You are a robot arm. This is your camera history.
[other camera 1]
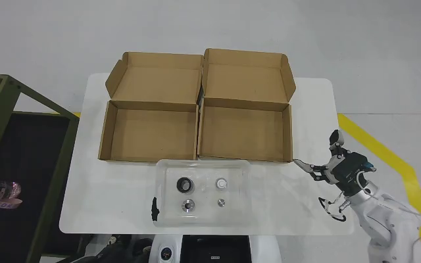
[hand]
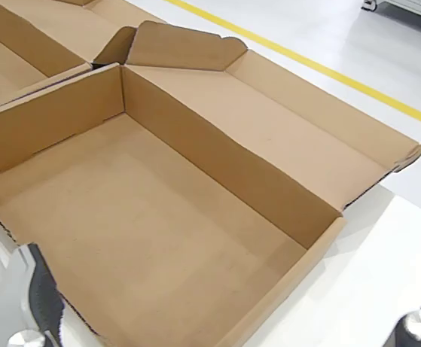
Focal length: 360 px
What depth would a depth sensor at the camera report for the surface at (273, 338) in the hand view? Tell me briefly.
Roughly 29.6 centimeters from the viewpoint.

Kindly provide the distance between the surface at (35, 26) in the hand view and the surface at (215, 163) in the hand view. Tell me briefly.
Looks like 31.3 centimeters.

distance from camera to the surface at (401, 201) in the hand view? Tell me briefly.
Maybe 42.7 centimeters.

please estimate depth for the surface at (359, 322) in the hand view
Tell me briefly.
About 31.0 centimeters from the camera.

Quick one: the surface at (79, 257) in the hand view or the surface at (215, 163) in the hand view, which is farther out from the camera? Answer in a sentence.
The surface at (215, 163) in the hand view is farther.

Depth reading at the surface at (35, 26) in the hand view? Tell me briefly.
About 51.4 centimeters.

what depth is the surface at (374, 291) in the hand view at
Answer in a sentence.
Its depth is about 33.4 centimeters.

